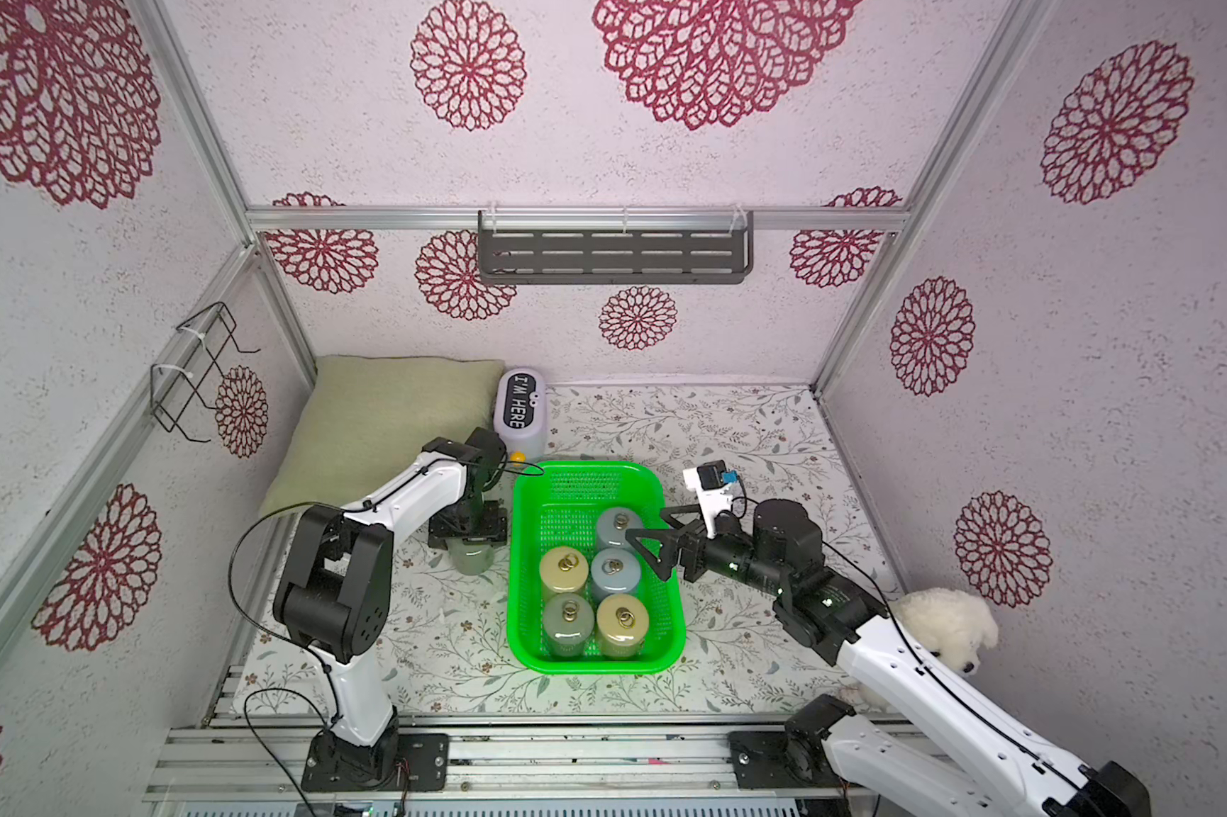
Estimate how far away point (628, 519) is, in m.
0.91
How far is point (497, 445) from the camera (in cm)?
81.0
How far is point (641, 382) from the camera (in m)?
1.27
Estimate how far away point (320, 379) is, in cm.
118.7
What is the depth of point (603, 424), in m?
1.18
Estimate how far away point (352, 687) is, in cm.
56.6
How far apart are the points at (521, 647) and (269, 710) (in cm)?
40.1
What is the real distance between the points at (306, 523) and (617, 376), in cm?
89.8
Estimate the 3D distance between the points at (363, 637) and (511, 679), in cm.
39.8
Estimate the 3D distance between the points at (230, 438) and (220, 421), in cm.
4.0
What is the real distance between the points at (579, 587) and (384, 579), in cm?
40.0
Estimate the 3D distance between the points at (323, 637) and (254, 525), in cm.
12.7
